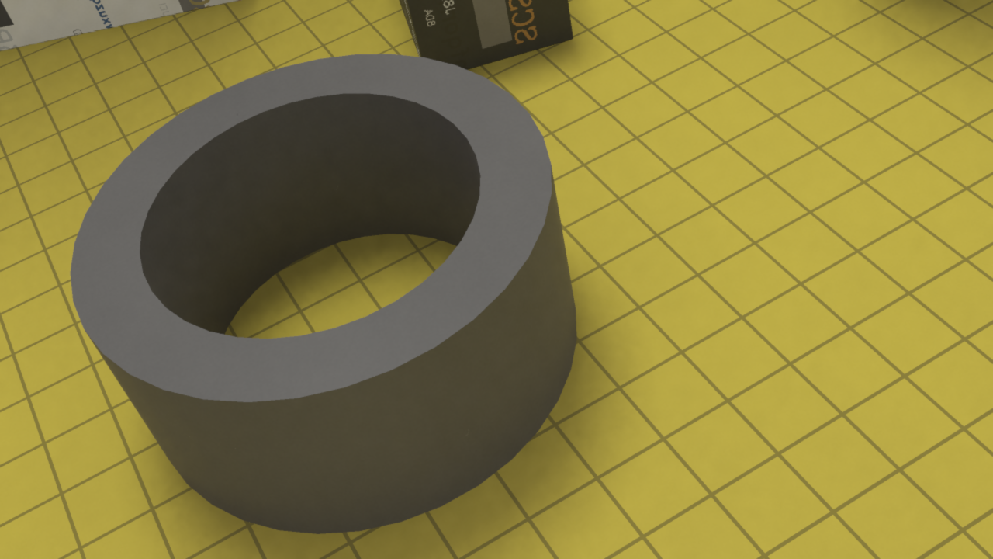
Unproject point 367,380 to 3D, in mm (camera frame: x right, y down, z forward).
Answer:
(-24, 19, 217)

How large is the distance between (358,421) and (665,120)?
0.14 metres

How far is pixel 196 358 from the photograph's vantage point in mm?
227

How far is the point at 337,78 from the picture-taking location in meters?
0.28

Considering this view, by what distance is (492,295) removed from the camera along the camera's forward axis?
22.6 centimetres

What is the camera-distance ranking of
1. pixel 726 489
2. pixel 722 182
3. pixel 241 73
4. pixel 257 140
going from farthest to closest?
pixel 241 73
pixel 722 182
pixel 257 140
pixel 726 489

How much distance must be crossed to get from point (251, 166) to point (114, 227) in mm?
41

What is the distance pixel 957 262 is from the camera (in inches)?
10.82

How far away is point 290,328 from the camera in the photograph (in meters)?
0.29

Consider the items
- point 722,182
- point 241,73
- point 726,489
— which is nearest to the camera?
point 726,489

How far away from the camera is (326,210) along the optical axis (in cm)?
30.5

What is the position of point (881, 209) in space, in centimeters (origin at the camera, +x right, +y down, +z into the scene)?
(9.6, -1.8, 29.0)

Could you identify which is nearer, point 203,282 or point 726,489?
point 726,489

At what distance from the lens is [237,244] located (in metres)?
0.29

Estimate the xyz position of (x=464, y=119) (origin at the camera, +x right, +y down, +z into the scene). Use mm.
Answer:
(-7, -36, 264)

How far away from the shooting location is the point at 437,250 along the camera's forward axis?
0.31 m

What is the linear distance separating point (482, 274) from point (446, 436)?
35mm

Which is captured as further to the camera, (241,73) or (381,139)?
(241,73)

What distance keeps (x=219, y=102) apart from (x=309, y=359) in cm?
9.1

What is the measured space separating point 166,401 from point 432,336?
5.4cm

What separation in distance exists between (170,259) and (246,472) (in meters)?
0.06

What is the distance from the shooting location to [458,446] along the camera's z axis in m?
0.24

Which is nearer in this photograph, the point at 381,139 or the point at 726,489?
the point at 726,489
